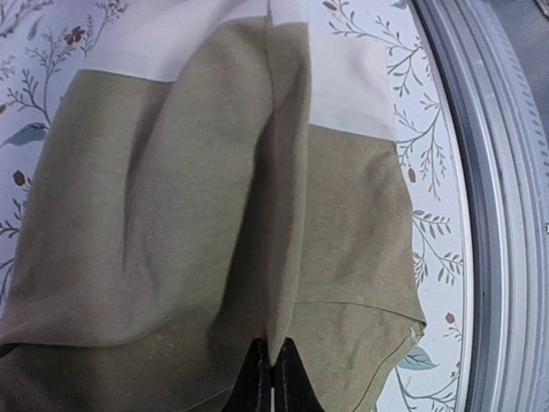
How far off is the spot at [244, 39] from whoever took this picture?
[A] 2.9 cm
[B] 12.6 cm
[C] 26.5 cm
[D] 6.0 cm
B
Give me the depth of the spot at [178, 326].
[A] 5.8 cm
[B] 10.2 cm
B
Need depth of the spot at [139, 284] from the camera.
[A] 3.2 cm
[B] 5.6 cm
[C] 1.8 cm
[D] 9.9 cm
D
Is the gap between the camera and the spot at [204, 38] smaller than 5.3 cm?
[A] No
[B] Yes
A
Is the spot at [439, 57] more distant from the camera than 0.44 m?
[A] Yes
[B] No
B
